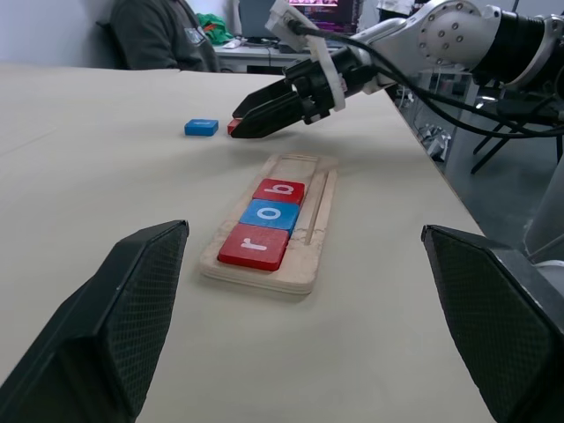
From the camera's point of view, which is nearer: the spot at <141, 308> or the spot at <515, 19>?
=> spot at <141, 308>
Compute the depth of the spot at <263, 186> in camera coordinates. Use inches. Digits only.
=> 10
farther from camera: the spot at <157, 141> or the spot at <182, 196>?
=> spot at <157, 141>
